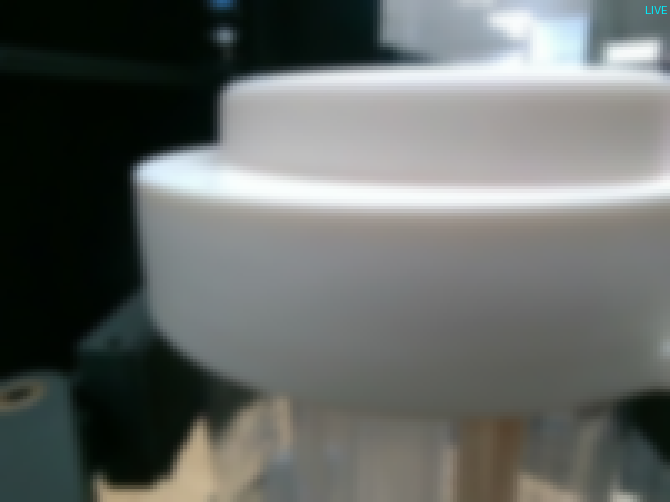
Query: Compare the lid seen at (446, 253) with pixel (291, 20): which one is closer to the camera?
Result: lid seen at (446, 253)
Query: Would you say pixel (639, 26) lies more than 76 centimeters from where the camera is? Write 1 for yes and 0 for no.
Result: 1
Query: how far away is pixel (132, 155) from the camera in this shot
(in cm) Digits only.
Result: 110.2
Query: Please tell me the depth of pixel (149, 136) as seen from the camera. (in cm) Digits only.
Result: 113.7
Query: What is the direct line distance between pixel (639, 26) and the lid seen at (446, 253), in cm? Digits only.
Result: 208.8
